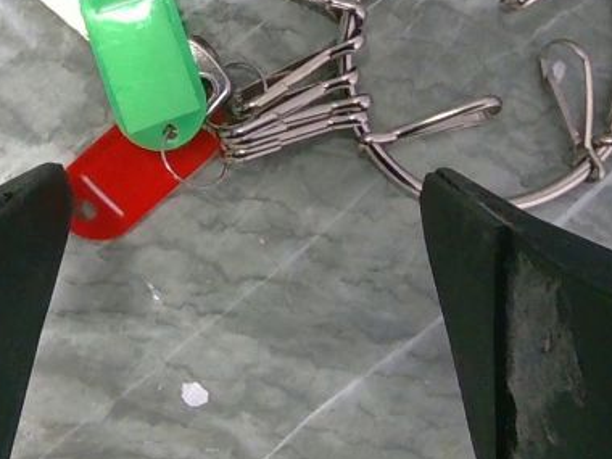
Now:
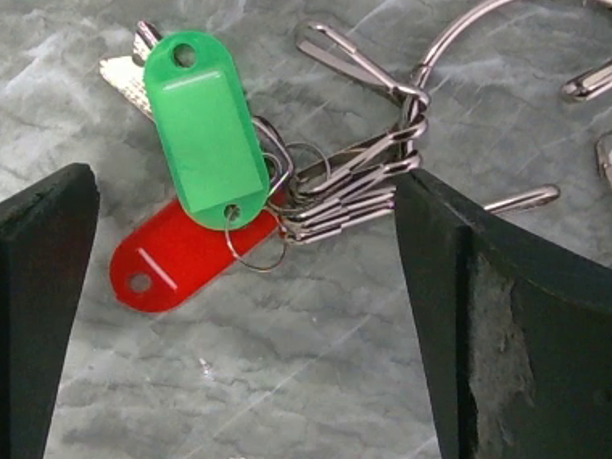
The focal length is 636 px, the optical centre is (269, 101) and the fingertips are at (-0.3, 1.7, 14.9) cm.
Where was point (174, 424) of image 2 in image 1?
[125, 349]
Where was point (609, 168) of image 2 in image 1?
[554, 81]
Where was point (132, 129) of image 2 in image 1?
[70, 53]
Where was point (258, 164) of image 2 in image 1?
[195, 84]
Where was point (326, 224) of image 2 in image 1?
[265, 140]
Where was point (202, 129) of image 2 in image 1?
[138, 51]
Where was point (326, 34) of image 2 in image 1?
out of view
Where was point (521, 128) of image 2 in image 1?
[462, 42]
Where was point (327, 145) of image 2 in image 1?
[266, 64]
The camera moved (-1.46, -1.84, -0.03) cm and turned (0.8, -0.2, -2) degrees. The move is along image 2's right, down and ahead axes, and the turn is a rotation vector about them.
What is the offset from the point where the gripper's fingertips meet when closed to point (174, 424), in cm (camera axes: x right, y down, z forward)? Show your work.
Match in image 1: (125, 349)
Lens distortion: small
Without the rotation = (125, 349) rotated by (-0.8, 0.2, 2) degrees = (118, 354)
Parallax in y = 354 - 424 = -70 px
Pixels from centre = 354 - 101 = 253 px
Depth = (focal length * move down - pixels from centre * move ahead) / parallax = (636 * (-1.84) - 253 * (-0.03)) / (-70) = (-1170.24 - (-7.59)) / (-70) = -1162.65 / (-70) = 16.6 cm
Right of the camera = (x - centre x) * depth / focal length = (174 - 269) * 16.6 / 636 = -2.5 cm
Down from the camera = (y - centre y) * depth / focal length = (424 - 101) * 16.6 / 636 = 8.4 cm
From the fingertips = (right, down, depth) - fingertips = (-2.5, 8.4, 16.6) - (-0.3, 1.7, 14.9) = (-2.2, 6.7, 1.7) cm
Would closing now pinch that exact spot? no
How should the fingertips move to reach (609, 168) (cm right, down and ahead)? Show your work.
Match in image 1: (554, 81)
Lens distortion: small
Without the rotation = (554, 81) rotated by (-0.8, 0.2, 2) degrees = (557, 100)
Parallax in y = 100 - 168 = -68 px
Pixels from centre = 100 - 101 = -1 px
Depth = (focal length * move down - pixels from centre * move ahead) / parallax = (636 * (-1.84) - (-1) * (-0.03)) / (-68) = (-1170.24 - 0.03) / (-68) = -1170.27 / (-68) = 17.2 cm
Right of the camera = (x - centre x) * depth / focal length = (609 - 269) * 17.2 / 636 = 9.2 cm
Down from the camera = (y - centre y) * depth / focal length = (168 - 101) * 17.2 / 636 = 1.8 cm
From the fingertips = (right, down, depth) - fingertips = (9.2, 1.8, 17.2) - (-0.3, 1.7, 14.9) = (9.5, 0.1, 2.3) cm
Would closing now pinch that exact spot? no
